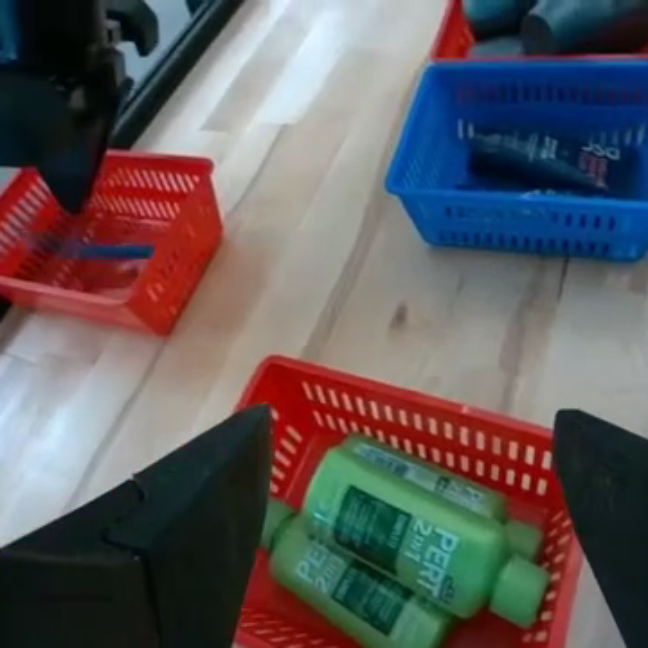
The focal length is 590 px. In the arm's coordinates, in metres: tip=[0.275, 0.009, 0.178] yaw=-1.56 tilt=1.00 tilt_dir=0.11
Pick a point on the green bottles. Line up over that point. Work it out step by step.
Green bottles: at (400, 537)
Where the gripper would land: (443, 590)
Offset right in the picture ≈ -0.014 m
Offset up in the picture ≈ 0.018 m
Picture right, in the arm's axes = (cos(yaw), sin(yaw)) = (cos(-1.56), sin(-1.56)) = (0.011, -1.000)
Picture up, in the arm's axes = (-sin(yaw), cos(yaw)) = (1.000, 0.011)
Move = offset right × picture right + offset up × picture up = -0.014 × (0.011, -1.000) + 0.018 × (1.000, 0.011) = (0.018, 0.014) m
Target = tip + move = (0.275, 0.009) + (0.018, 0.014) = (0.293, 0.023) m
Distance to move = √(0.018² + 0.014²) = 0.023 m
Lined up to begin with (within 0.02 m)? 0.023 ≥ 0.02, so no
